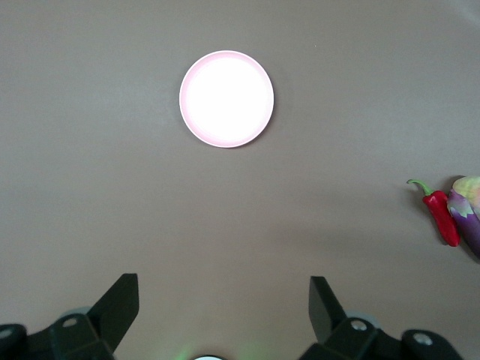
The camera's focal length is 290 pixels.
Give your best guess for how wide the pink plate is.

~199 millimeters

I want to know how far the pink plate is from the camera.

~622 millimeters

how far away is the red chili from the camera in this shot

~609 millimeters

